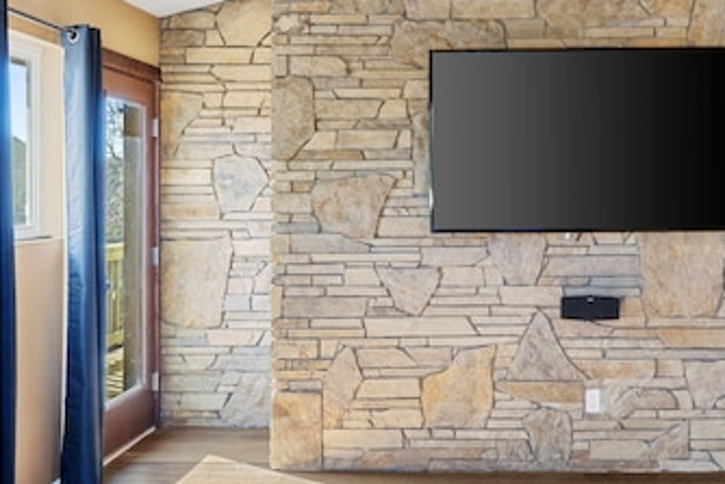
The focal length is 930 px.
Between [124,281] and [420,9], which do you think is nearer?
[420,9]

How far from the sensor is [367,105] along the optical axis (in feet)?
15.5

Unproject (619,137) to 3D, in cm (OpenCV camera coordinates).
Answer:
(127, -52, 447)

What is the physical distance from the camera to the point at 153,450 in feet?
17.3

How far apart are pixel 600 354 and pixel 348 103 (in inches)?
71.0

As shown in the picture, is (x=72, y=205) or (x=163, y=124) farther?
(x=163, y=124)

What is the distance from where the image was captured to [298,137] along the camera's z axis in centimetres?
476

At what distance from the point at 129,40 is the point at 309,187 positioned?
1.43m

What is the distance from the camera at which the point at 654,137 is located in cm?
445

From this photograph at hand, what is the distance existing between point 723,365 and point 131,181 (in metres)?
3.46

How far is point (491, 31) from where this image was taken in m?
4.63

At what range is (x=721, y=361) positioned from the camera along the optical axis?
4.51 m

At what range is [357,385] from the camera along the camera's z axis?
15.6 feet

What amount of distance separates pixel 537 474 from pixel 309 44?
8.06 ft

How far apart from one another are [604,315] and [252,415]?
232cm

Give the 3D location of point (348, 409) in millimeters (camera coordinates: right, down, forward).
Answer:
(-65, 851, 4764)

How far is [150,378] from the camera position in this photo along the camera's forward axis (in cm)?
572

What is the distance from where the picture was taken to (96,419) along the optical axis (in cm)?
445

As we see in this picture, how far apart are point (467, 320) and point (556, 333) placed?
456 mm

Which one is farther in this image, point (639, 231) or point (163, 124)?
point (163, 124)

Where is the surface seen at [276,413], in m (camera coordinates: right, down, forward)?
(-0.43, 0.88, 4.82)
